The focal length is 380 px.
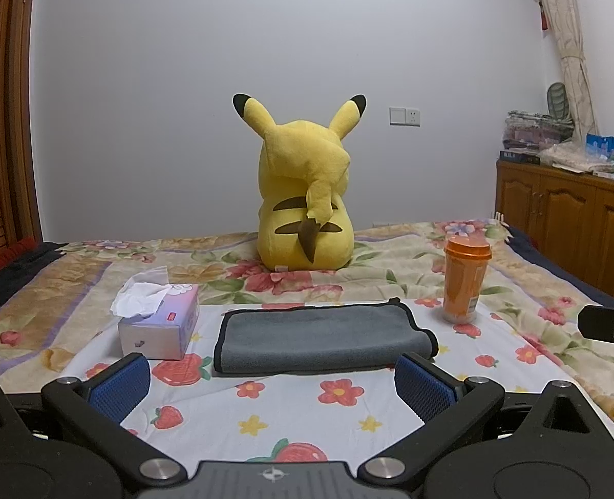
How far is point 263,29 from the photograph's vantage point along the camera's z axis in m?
1.646

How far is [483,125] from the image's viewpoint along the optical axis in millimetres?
1905

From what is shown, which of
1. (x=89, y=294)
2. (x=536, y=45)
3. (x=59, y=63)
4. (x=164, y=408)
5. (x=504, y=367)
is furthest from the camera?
(x=536, y=45)

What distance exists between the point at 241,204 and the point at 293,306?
1.274 metres

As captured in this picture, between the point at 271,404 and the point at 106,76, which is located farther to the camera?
the point at 106,76

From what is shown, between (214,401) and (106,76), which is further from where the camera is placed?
(106,76)

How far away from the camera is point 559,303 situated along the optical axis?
0.708 metres

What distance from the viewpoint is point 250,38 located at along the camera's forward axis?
1.649m

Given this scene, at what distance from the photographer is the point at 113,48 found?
1.544 metres

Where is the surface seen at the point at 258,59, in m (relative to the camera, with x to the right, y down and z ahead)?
(-0.218, -0.930, 1.684)

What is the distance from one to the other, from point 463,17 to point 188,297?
211.5cm

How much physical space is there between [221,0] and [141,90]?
0.607 m

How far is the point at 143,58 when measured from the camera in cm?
158.9

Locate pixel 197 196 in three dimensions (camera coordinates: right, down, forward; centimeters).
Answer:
(-53.6, -26.3, 182.2)

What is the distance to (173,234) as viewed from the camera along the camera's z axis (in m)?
1.855

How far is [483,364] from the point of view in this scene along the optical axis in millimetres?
480

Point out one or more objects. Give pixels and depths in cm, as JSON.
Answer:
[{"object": "orange cup", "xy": [464, 277], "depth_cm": 57.9}, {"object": "tissue box", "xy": [162, 323], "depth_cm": 47.3}, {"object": "yellow plush toy", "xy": [304, 193], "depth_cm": 87.6}, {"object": "white flower-print cloth", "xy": [296, 406], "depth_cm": 40.5}, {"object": "grey towel", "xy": [317, 335], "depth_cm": 53.4}]

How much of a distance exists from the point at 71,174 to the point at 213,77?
34.95 inches
